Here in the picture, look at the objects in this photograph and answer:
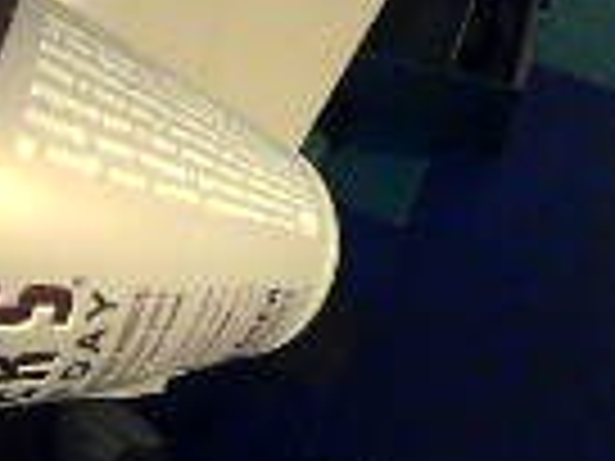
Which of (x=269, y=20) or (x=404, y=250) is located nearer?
(x=269, y=20)

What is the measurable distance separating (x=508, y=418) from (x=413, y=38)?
1.435 metres

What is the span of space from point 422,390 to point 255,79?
1297mm

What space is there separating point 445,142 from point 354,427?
1.224 metres

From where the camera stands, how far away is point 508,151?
127.0cm

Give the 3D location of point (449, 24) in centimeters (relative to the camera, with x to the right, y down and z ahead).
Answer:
(49.5, -68.2, 97.4)

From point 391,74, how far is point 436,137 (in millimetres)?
413

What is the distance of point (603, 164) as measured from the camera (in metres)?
1.104

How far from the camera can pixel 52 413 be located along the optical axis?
1138 mm

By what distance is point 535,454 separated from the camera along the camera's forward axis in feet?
3.393

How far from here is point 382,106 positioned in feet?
3.931

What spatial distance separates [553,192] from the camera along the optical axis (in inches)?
46.31

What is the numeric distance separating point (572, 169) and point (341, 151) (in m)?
1.026

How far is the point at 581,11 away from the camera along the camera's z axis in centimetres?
117.3

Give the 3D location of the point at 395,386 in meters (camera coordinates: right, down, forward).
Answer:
(0.353, 0.630, 1.296)

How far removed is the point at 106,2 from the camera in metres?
0.206

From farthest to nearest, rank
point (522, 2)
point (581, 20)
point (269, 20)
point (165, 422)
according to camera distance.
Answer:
point (165, 422), point (581, 20), point (522, 2), point (269, 20)

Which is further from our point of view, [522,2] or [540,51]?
[540,51]

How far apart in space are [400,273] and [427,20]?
97.3 centimetres

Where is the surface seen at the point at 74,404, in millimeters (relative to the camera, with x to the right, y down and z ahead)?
(-955, 763, 1168)

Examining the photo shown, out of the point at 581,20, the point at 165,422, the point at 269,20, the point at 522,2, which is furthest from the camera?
the point at 165,422

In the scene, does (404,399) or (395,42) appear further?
(404,399)

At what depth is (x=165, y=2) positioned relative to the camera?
248mm
